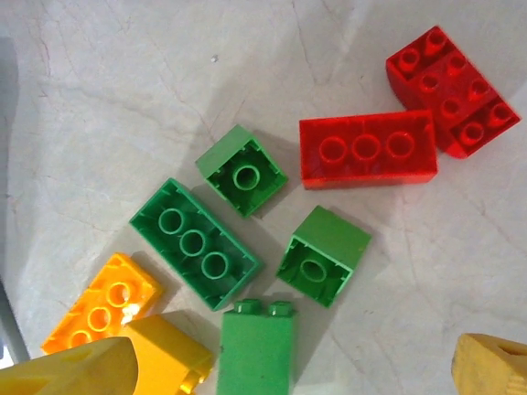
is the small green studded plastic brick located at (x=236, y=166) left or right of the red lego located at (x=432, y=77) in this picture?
Left
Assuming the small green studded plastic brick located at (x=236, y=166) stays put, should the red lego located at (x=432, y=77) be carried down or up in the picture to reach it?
Down
